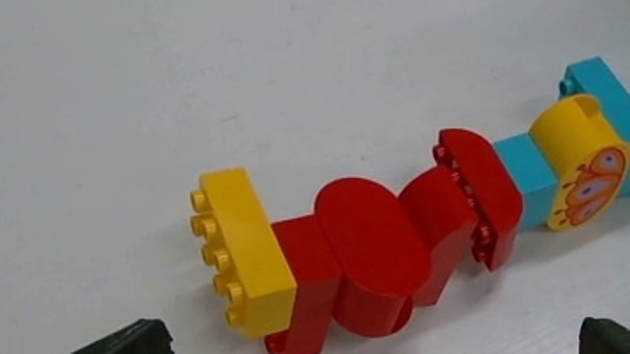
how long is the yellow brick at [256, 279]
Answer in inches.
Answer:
about 2.7 inches
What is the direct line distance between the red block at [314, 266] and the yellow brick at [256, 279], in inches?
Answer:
about 0.9 inches
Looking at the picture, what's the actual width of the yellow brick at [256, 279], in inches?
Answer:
about 1.1 inches
